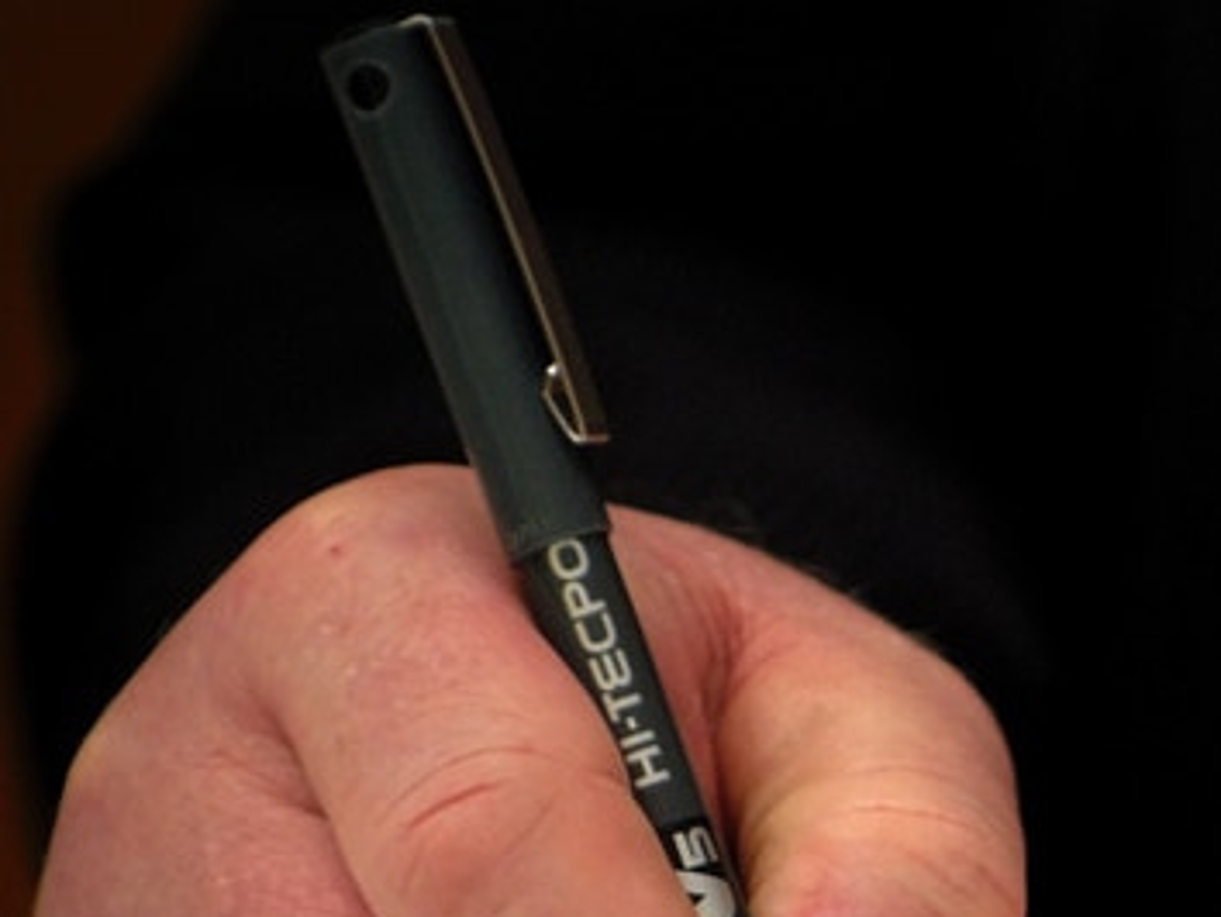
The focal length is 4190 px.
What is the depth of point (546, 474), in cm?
36.8
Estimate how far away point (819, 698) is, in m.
0.38
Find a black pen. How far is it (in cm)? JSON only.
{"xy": [560, 501], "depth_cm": 36.8}
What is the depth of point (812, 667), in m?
0.39
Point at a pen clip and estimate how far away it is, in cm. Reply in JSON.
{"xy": [522, 243], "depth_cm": 37.3}
